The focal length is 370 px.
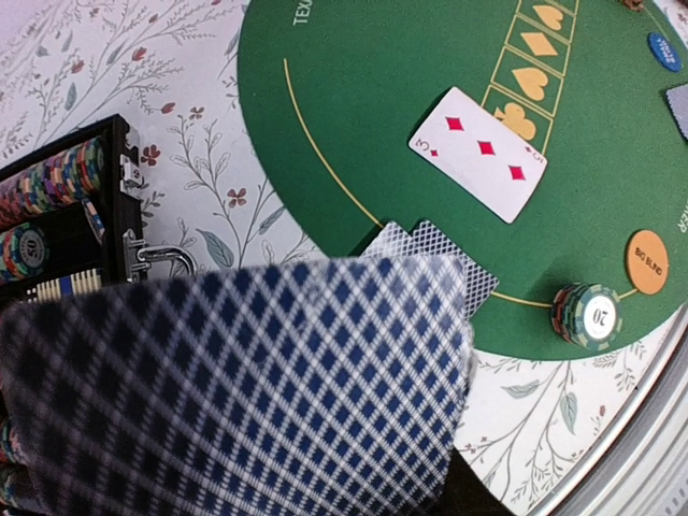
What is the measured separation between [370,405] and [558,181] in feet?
0.787

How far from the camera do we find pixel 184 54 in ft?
0.807

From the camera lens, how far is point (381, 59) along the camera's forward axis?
0.781 ft

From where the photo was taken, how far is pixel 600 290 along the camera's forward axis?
0.180 meters

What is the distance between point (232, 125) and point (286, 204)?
0.072 meters

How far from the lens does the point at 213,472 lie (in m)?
0.042

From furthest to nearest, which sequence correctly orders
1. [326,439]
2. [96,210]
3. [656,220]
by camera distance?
[656,220] → [96,210] → [326,439]

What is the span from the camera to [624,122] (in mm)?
229

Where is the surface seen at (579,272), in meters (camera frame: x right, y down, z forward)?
(0.164, 0.013, 0.216)

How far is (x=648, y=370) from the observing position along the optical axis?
0.219 m

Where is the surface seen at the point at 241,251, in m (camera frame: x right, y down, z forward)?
(-0.063, -0.001, 0.225)

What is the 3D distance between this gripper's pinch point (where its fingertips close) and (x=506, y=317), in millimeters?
160

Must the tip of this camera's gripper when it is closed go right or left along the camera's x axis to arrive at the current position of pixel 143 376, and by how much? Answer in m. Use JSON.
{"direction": "left", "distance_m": 0.023}

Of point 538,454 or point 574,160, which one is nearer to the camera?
point 538,454

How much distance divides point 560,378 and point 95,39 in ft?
1.587

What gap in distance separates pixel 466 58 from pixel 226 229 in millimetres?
212

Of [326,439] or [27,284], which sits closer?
[326,439]

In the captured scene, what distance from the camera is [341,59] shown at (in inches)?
9.40

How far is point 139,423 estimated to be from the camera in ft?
0.118

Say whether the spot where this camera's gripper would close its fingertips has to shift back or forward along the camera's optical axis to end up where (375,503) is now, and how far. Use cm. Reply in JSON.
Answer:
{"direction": "back", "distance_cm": 3.8}

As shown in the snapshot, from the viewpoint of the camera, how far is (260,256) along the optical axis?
22.4 centimetres

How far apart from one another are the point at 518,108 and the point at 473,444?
0.235 meters

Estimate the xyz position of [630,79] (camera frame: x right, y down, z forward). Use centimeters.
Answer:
(26.3, -15.8, 23.5)

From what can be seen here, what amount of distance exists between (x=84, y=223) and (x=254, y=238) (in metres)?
0.134

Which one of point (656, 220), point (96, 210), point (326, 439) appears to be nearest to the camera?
point (326, 439)

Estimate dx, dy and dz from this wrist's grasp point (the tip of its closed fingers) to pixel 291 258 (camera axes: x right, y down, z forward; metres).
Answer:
(-0.030, -0.048, 0.130)

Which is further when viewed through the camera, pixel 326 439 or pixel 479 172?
pixel 479 172
